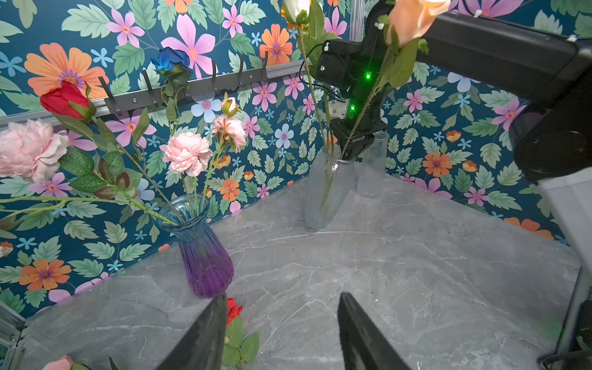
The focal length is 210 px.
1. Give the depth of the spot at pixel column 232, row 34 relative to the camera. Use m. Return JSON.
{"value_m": 0.553}
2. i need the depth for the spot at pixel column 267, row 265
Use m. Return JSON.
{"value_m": 0.544}
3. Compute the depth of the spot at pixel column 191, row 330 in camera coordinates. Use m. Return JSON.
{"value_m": 0.071}
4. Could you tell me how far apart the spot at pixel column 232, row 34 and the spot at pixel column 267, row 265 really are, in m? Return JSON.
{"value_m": 0.583}
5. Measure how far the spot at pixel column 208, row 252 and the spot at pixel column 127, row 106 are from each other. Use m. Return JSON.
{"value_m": 0.351}
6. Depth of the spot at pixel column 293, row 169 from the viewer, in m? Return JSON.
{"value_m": 0.861}
